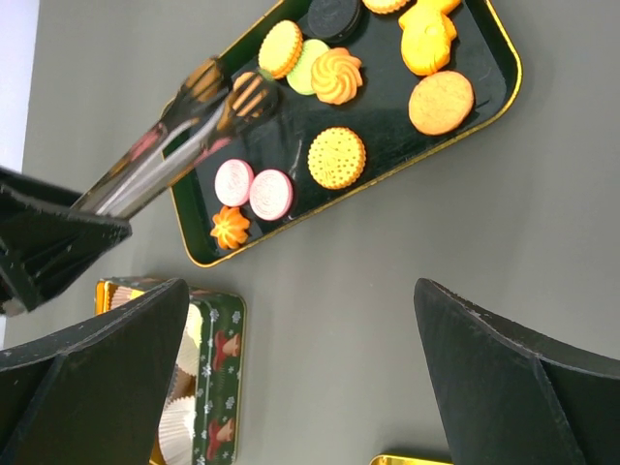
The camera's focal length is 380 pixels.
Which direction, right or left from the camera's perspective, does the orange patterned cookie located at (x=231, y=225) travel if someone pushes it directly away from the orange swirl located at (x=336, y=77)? left
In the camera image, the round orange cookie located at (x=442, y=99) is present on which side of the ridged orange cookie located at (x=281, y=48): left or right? right
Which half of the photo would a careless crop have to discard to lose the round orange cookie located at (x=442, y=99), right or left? right
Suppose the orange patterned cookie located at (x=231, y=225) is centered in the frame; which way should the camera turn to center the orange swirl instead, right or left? right
